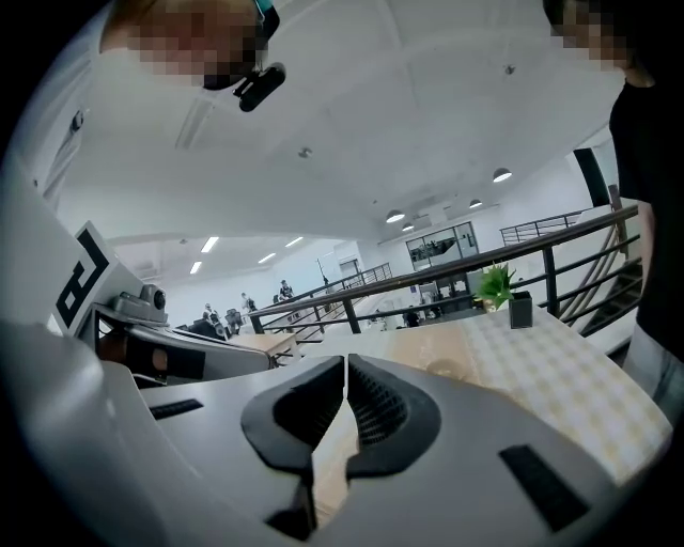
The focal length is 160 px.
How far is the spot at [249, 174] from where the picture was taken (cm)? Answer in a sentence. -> The estimated depth of the spot at [249, 174] from the camera is 173.9 centimeters.
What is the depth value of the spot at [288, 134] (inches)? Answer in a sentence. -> The depth of the spot at [288, 134] is 60.9 inches.
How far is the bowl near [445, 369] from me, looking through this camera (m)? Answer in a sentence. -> Measured from the camera, the bowl near [445, 369] is 0.424 meters away.
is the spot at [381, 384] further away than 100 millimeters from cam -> no
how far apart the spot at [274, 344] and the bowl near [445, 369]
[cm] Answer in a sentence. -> The distance from the spot at [274, 344] to the bowl near [445, 369] is 122.5 centimeters.
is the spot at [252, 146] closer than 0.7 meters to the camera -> no
